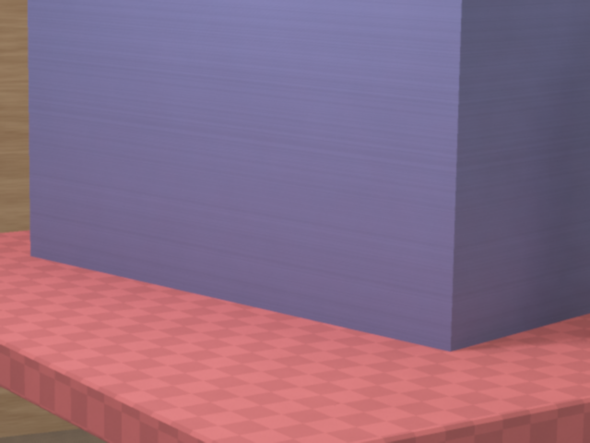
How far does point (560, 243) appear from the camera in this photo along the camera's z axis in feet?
3.704

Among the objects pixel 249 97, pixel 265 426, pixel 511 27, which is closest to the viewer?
pixel 265 426

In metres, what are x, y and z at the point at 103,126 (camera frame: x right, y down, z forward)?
(-0.136, -0.067, 1.251)

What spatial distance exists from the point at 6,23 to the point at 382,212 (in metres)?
2.789

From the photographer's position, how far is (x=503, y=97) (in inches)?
41.90

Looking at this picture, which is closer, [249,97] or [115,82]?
[249,97]

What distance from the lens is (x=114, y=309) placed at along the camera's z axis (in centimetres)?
115.5

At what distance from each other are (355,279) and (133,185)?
0.211 metres

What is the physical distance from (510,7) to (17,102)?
283.7 centimetres

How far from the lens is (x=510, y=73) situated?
106.6 cm

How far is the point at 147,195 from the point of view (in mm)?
1228

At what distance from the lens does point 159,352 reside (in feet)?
3.435

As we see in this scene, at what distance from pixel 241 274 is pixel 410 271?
147 millimetres

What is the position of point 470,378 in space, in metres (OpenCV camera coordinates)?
(0.099, 0.089, 0.998)

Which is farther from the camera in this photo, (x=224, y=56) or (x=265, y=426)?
(x=224, y=56)

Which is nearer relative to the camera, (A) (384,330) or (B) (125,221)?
(A) (384,330)

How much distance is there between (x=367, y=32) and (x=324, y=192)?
0.353 ft

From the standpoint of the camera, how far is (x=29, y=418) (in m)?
3.928

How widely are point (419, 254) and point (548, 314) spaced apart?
11.5 centimetres

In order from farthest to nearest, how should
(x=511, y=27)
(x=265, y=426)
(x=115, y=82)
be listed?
(x=115, y=82), (x=511, y=27), (x=265, y=426)

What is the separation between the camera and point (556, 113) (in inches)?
43.59

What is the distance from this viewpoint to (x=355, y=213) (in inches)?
43.21

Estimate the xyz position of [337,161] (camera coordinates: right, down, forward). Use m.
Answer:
(0.027, -0.038, 1.102)
